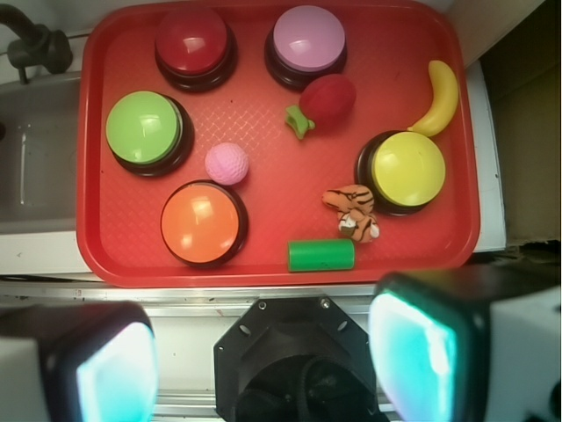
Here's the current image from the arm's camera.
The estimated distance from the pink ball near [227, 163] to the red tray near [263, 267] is 10.7 centimeters.
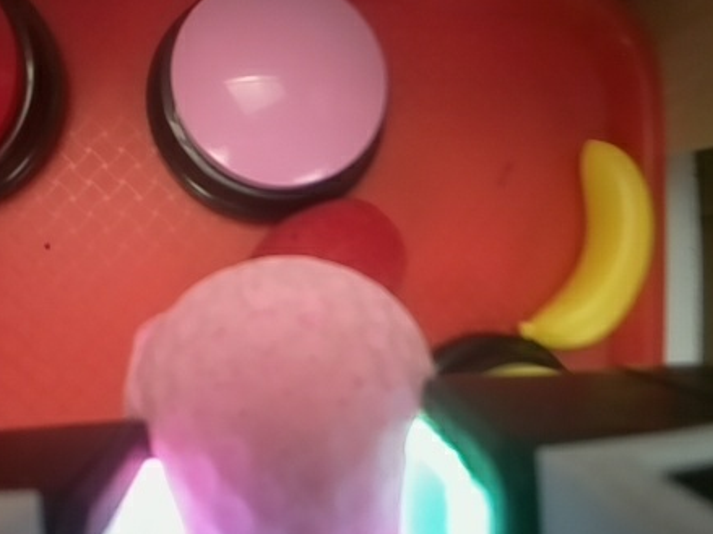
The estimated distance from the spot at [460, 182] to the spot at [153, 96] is 12.3 centimeters.
